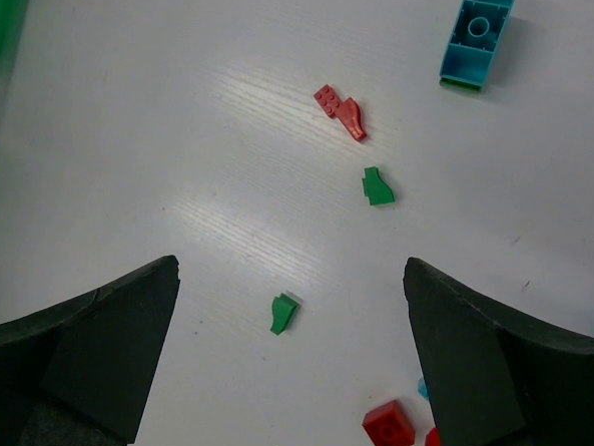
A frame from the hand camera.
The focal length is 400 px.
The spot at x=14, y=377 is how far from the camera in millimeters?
68mm
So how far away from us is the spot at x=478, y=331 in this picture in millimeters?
85mm
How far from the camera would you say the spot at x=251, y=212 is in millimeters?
379mm
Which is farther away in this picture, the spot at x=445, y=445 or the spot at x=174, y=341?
The spot at x=174, y=341
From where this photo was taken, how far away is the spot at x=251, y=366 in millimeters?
391mm
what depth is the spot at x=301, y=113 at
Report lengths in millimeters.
355mm
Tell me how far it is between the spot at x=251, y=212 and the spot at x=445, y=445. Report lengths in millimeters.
294mm
